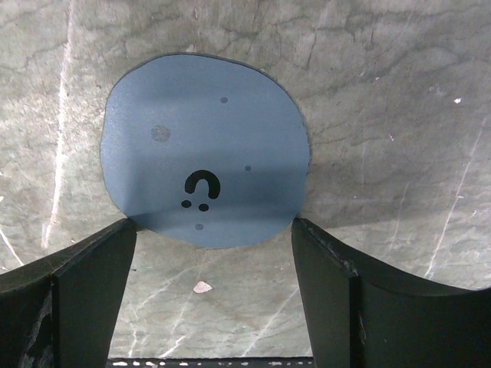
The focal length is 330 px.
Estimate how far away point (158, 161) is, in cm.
13.2
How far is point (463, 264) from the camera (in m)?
0.167
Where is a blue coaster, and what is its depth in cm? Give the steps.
Location: (204, 149)
Edge pixels: (102, 136), (308, 166)
Size in the image = √((308 − 102)² + (166 − 136)²) = 208 px
Real size ≈ 8.1 cm
Depth = focal length × real size / size in the image = 330 × 8.1 / 208 = 12.9 cm
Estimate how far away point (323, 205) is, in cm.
14.6
